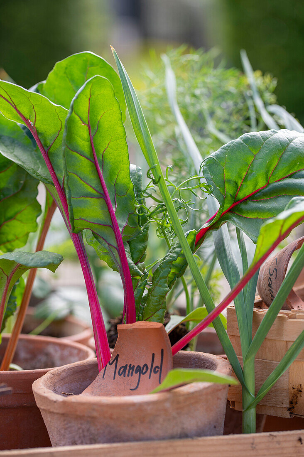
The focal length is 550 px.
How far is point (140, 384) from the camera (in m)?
0.52
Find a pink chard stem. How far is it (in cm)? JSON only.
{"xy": [82, 257], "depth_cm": 60.5}
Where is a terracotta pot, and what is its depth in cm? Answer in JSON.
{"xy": [133, 408], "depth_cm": 46.0}
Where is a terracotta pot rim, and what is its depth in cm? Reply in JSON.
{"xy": [126, 399], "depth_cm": 46.3}
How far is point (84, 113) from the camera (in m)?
0.51
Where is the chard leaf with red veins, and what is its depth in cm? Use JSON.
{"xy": [101, 174], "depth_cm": 54.3}
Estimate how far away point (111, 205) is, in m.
0.55
